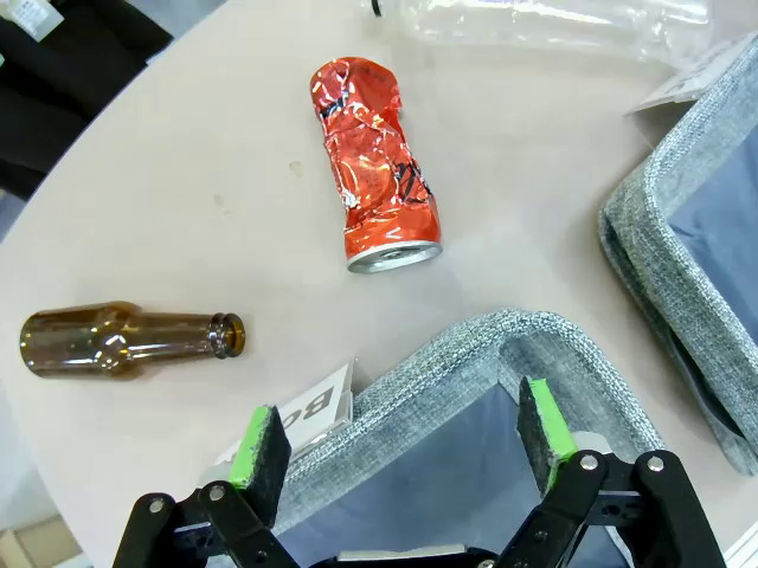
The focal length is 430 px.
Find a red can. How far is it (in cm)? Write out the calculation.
Position in the image: (372, 166)
Endpoints: (332, 170), (409, 154)
Apparent size = sqrt((409 - 332)^2 + (170 - 154)^2) = 79 px
Physical size ≈ 4.3 cm
Distance from the camera = focal length * physical size / apparent size = 430 * 4.3 / 79 = 23.4 cm
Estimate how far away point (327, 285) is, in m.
0.26
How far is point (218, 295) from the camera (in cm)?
27.0
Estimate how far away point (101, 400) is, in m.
0.28
